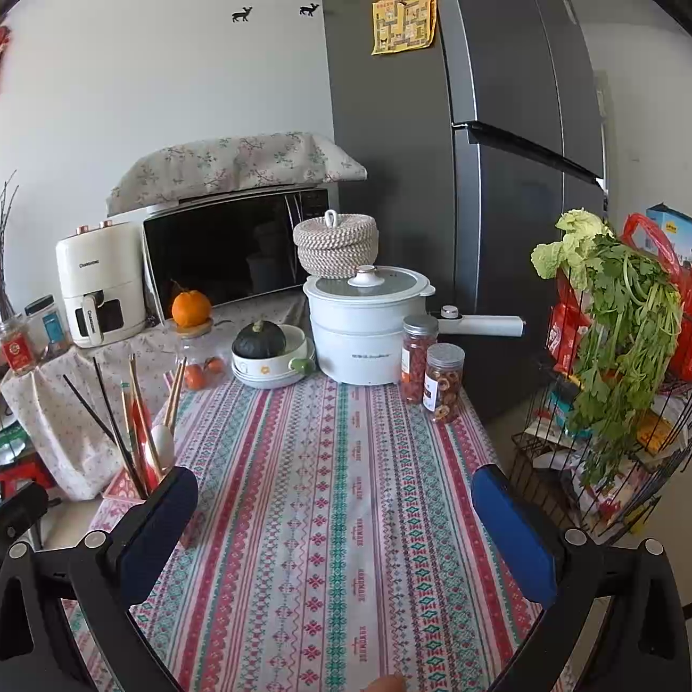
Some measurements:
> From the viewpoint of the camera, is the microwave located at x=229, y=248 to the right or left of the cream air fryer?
right
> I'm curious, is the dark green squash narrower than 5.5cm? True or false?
false
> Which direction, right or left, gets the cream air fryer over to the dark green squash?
right
